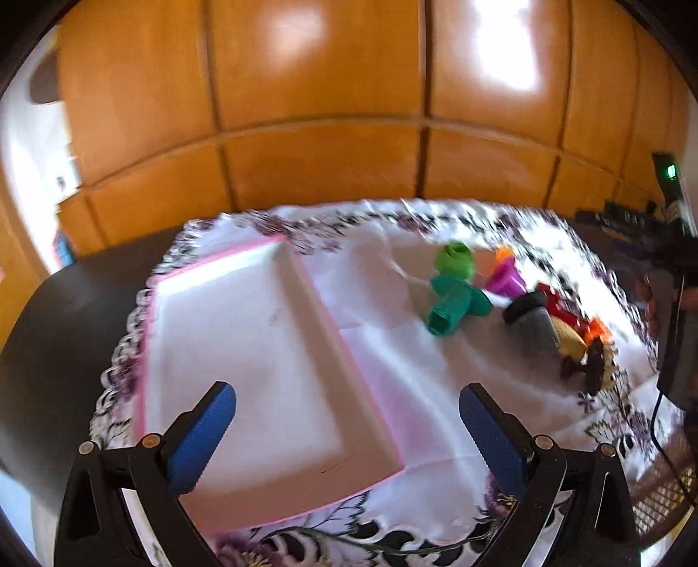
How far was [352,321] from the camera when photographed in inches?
10.50

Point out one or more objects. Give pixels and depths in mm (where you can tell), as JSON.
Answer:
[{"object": "green cap", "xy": [456, 259], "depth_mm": 290}, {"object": "embroidered white cloth", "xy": [392, 362], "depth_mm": 233}, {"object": "dark table", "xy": [57, 332]}, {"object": "shallow pink-edged tray", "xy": [244, 367], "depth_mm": 228}]

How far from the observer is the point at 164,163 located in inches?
14.89

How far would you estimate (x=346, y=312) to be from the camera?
275 mm

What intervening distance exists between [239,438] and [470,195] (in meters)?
0.60

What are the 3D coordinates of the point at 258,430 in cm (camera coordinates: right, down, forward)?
(-6.9, 9.9, 18.7)

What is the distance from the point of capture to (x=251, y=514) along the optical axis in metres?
0.14

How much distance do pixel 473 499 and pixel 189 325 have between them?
12.47 inches

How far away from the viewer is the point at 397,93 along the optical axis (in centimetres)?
35.7

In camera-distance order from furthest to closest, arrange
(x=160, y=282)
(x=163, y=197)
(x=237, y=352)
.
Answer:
(x=163, y=197) → (x=160, y=282) → (x=237, y=352)

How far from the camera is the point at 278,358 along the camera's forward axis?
234mm

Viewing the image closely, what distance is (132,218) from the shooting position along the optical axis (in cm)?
43.7

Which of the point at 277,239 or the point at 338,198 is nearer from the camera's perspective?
the point at 277,239

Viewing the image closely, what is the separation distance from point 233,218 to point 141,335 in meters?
0.26

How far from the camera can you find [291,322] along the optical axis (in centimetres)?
26.1

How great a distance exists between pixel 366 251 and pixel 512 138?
1.468 ft

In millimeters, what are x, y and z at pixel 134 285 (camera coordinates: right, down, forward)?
(-342, -31, 332)

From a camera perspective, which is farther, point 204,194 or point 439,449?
point 204,194
